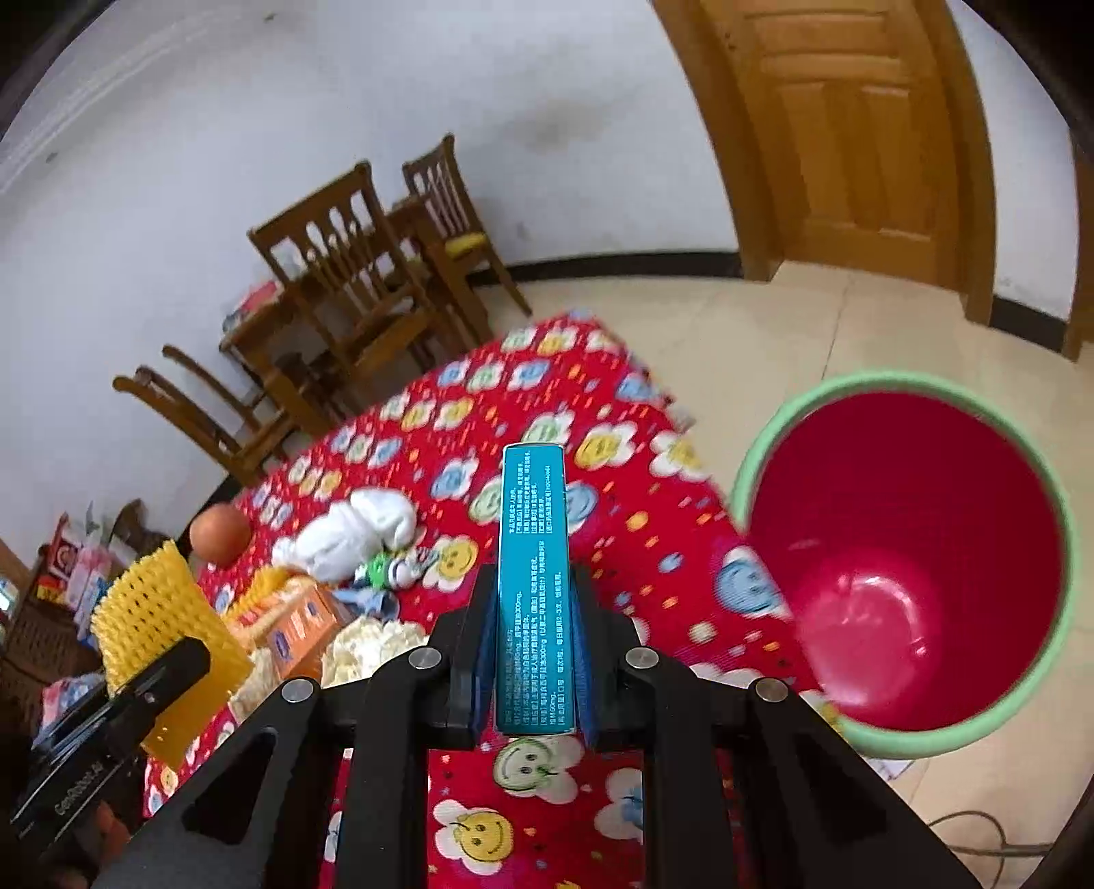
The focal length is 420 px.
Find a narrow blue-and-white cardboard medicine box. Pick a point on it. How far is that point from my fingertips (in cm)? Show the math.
Where the fingertips would meet: at (540, 585), depth ≈ 12.9 cm
Narrow blue-and-white cardboard medicine box: at (532, 588), depth ≈ 10.7 cm
Ahead = object depth - fingertip depth = 10.7 - 12.9 = -2.2 cm
Right of the fingertips ≈ -0.2 cm
Down from the fingertips ≈ -0.5 cm
Total distance = sqrt(ahead^2 + right^2 + down^2) = sqrt((-2.2)^2 + (-0.2)^2 + (-0.5)^2) = 2.3 cm
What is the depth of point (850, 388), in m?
0.23
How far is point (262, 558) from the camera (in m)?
0.34
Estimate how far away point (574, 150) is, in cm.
135.1
